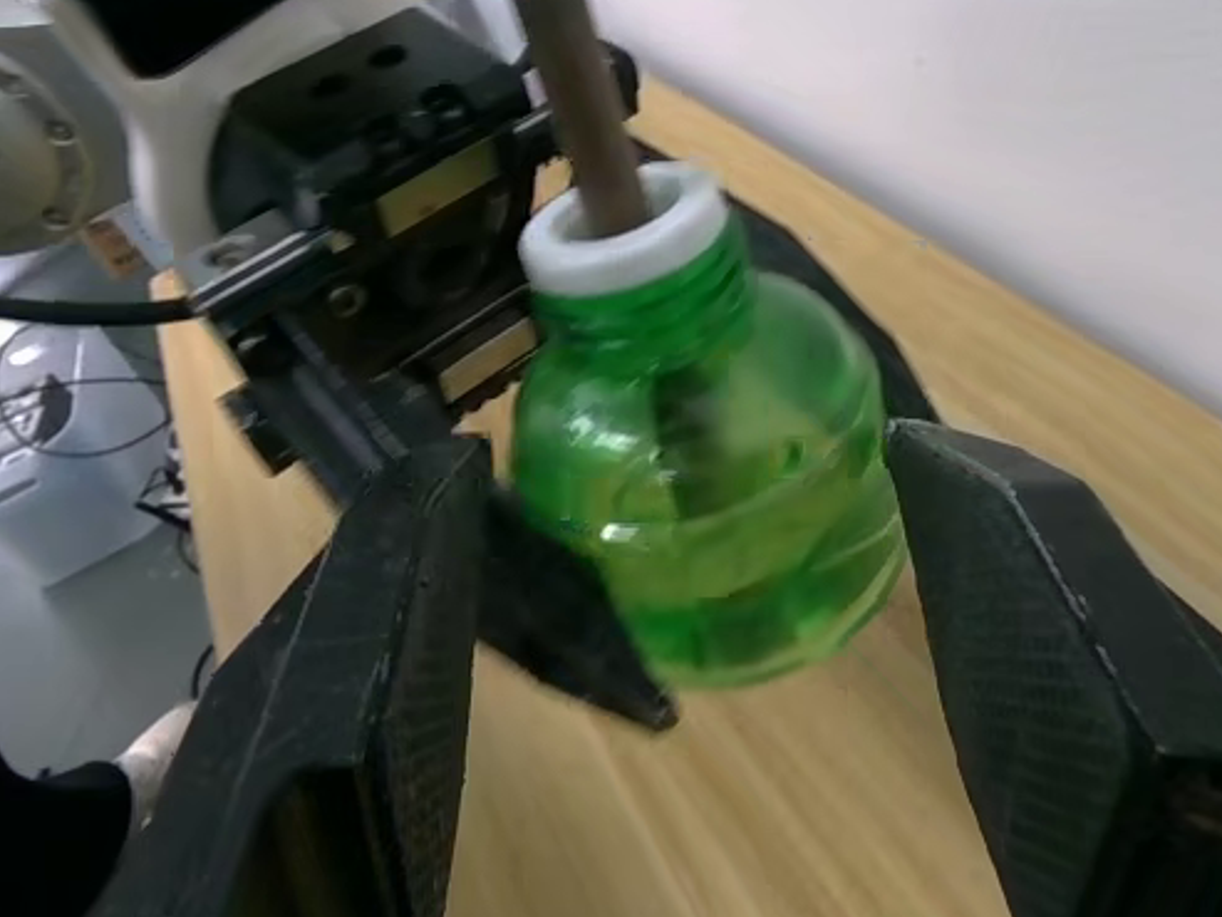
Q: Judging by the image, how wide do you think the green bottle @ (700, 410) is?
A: 4.1 centimetres.
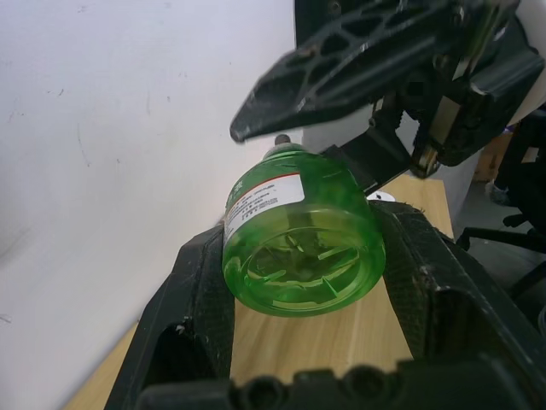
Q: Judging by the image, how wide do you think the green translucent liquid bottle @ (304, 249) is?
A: 3.7 centimetres.
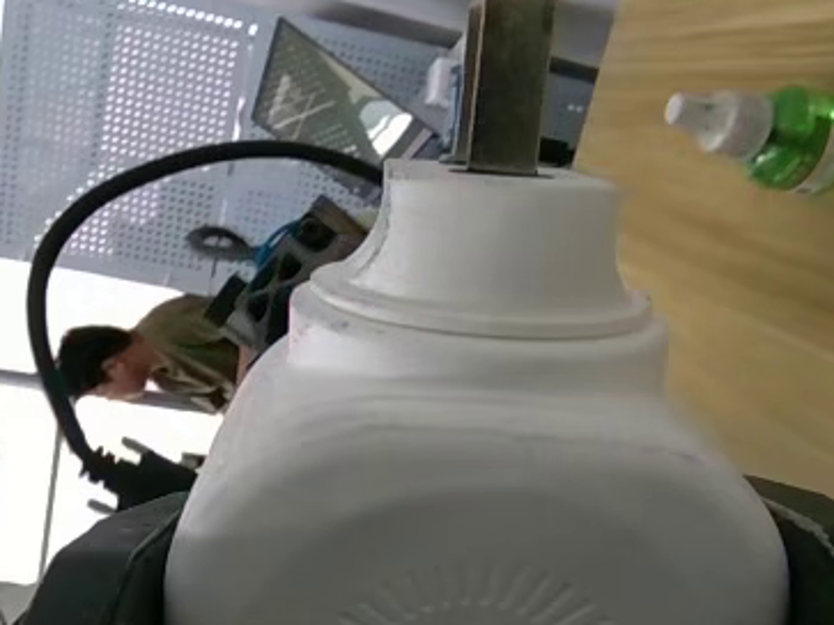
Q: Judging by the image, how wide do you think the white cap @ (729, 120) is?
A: 2.4 centimetres.
